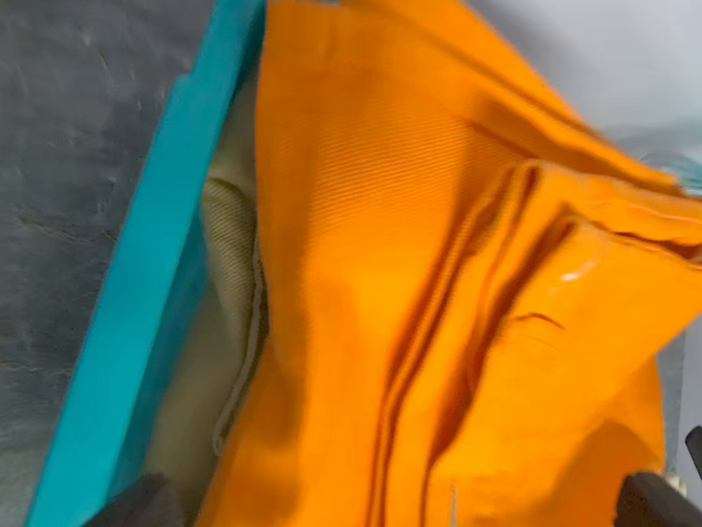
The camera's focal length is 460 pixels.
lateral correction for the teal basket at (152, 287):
left
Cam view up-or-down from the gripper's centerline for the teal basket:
up
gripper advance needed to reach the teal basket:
4.8cm
